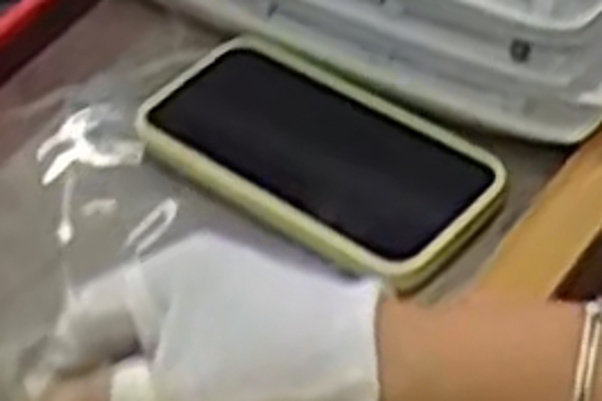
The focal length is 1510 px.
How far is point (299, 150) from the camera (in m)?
0.622
